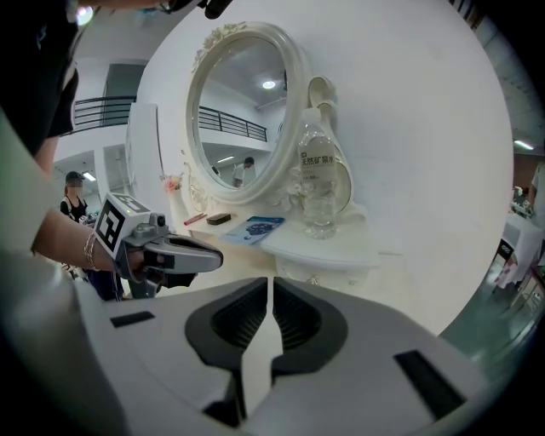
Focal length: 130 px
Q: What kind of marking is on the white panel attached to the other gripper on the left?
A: It has a black-and-white square marker pattern, like a fiducial tag.
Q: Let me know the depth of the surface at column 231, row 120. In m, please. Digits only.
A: 3.942
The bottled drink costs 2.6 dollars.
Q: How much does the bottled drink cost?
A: The bottled drink costs 2.6 dollars.
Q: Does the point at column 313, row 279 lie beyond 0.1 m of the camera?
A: yes
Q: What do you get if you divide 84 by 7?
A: Dividing 84 by 7 gives 12.
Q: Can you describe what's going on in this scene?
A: A gripper faces a white vanity with an ornate oval mirror, and a clear bottle and a few small items rest on its shelf. Someone's arm reaches in from the left with a second gripper. Other people and a railing can be seen in the room behind.
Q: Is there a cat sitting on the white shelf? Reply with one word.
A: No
